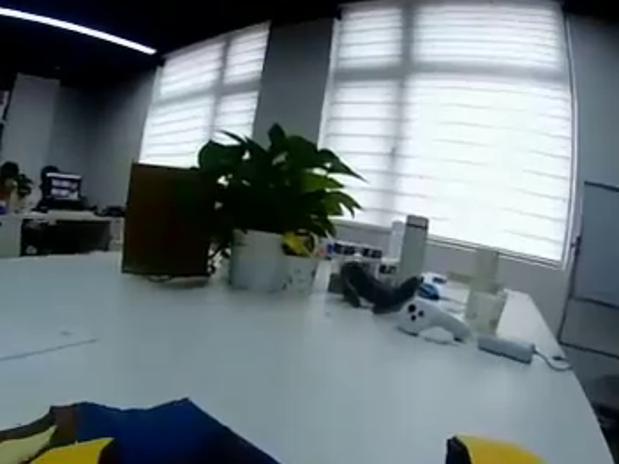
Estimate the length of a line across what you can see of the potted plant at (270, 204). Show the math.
Real size ≈ 33.5 cm
Endpoints: (207, 143), (313, 247)
Size in the image = √((313 - 207)² + (247 - 143)²) = 148 px
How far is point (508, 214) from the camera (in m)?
1.88
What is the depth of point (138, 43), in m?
3.07
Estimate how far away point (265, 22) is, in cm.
273.2
